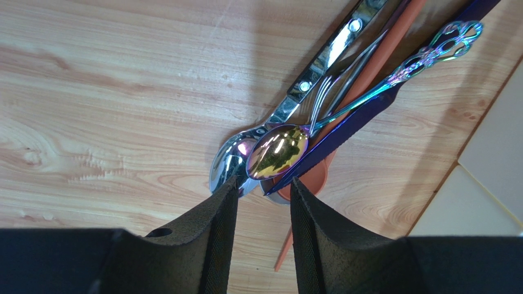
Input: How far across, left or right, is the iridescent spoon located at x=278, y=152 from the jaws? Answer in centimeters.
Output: Right by 1.0 centimeters.
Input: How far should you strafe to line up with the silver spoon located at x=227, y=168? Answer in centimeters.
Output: Left by 2.8 centimeters.
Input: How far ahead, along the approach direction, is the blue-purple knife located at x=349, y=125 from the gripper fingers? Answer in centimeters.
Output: 5.1 centimeters.
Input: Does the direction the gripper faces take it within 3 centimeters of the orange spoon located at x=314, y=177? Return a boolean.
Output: False
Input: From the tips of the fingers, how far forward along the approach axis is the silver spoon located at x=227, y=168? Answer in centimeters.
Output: 3.5 centimeters.
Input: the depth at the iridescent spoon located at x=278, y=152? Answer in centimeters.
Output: 19.2 centimeters.
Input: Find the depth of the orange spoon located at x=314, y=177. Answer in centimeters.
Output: 20.9 centimeters.
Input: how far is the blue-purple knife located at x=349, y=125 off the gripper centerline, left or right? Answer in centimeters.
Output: Right by 6.0 centimeters.
